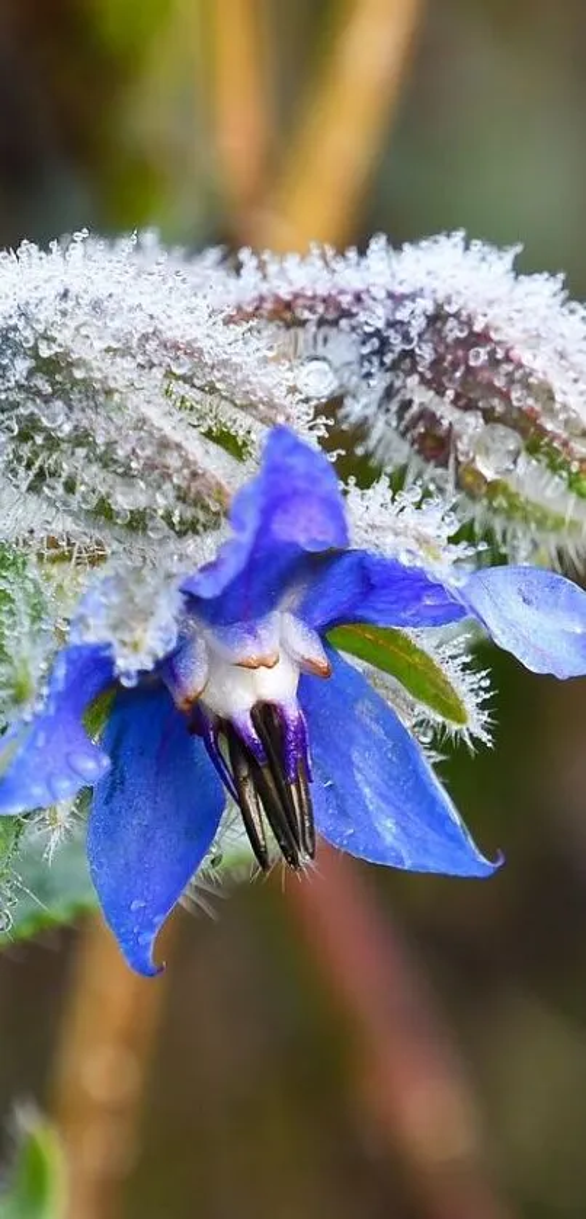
Q1. wondering how long the blue petal @ (149, 818) is
A1. 0.011 m

Q2. gripper aperture needed for the blue petal @ (149, 818)?
A2. 0.005 m

Q3. Roughly how far is the white flower center @ (249, 685) from the black stamen cone @ (271, 792) in the actual scene?
A3. 0.004 m

